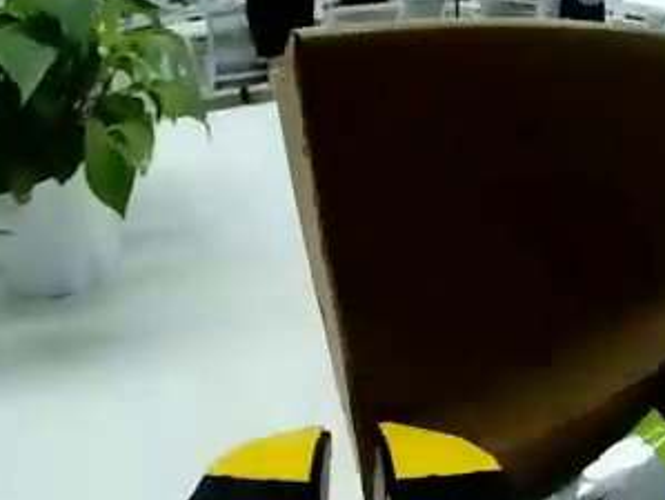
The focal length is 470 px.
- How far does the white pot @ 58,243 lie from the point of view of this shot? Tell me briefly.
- From the viewpoint of this photo, the white pot @ 58,243 is 39.0 centimeters away.
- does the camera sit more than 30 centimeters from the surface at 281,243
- Yes
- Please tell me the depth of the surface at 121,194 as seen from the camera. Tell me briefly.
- The surface at 121,194 sits 31.8 centimeters from the camera.
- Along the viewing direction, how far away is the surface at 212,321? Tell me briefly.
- Seen from the camera, the surface at 212,321 lies at a depth of 38.8 centimeters.
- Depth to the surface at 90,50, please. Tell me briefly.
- Looking through the camera, the surface at 90,50 is about 32.1 centimeters away.
